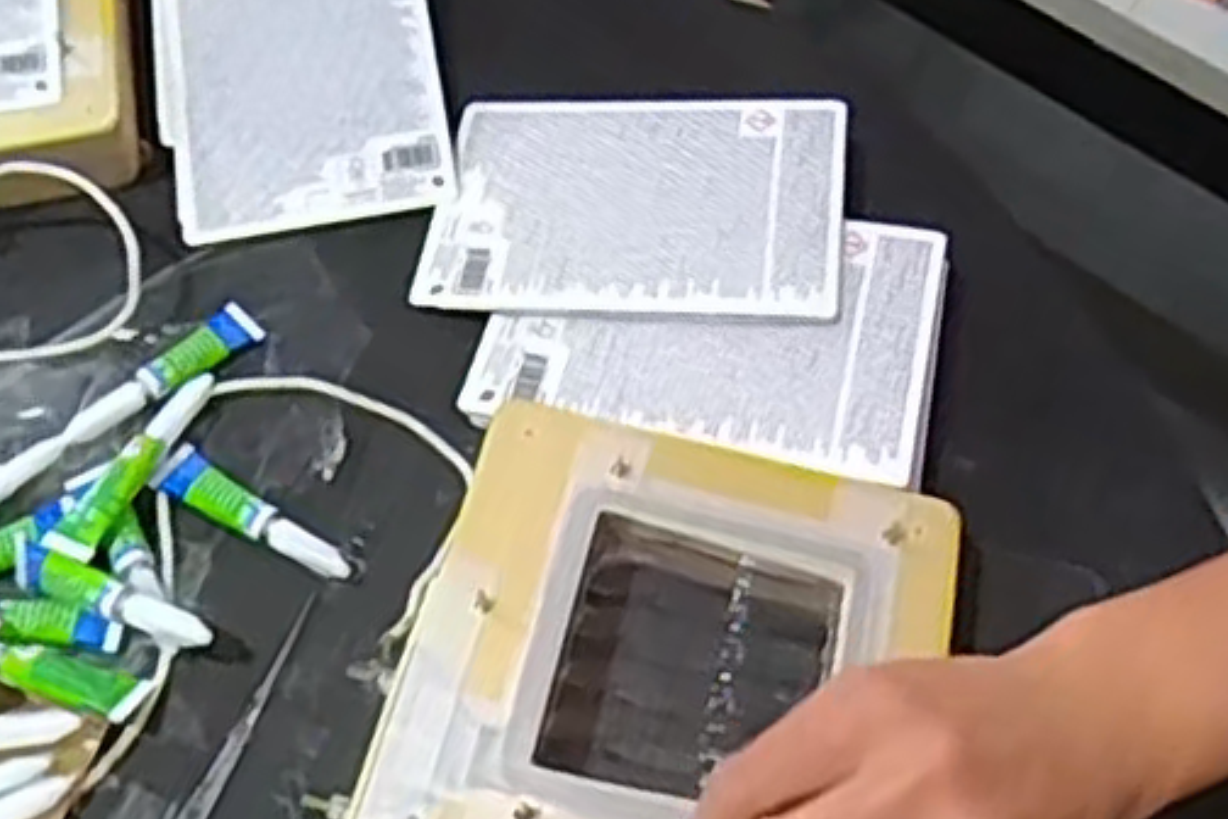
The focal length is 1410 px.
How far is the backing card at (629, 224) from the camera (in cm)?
58.5
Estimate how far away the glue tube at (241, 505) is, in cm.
51.0
